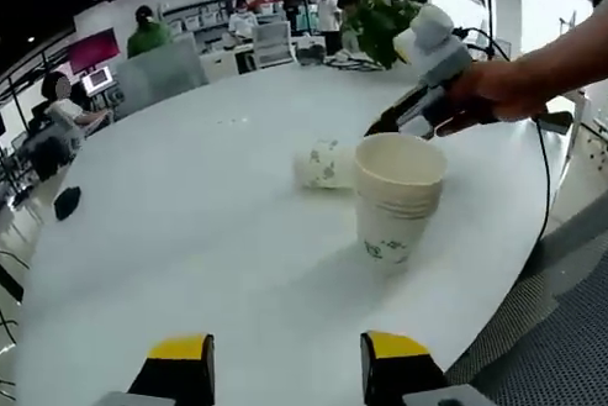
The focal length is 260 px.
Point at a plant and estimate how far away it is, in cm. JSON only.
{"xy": [374, 20], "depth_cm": 55.8}
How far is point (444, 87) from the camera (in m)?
0.206
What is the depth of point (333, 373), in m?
0.171
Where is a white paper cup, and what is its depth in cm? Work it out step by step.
Pixel: (324, 165)
Edge pixels: (323, 141), (323, 186)
Size in the image = 186 − 141 = 45 px
Physical size ≈ 5.5 cm
Depth = focal length × physical size / size in the image = 260 × 5.5 / 45 = 31.8 cm
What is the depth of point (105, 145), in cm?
64.7
